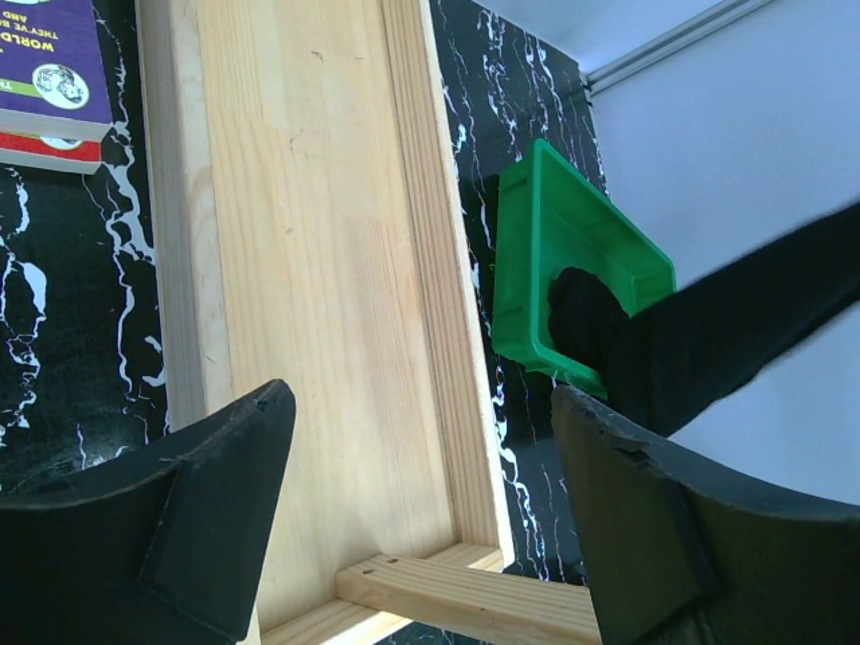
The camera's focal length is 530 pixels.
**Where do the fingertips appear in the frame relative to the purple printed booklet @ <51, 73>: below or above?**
below

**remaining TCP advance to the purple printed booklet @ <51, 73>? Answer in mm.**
180 millimetres

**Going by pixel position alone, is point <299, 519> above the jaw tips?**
no

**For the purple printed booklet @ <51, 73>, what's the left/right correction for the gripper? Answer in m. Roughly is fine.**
left 0.19 metres

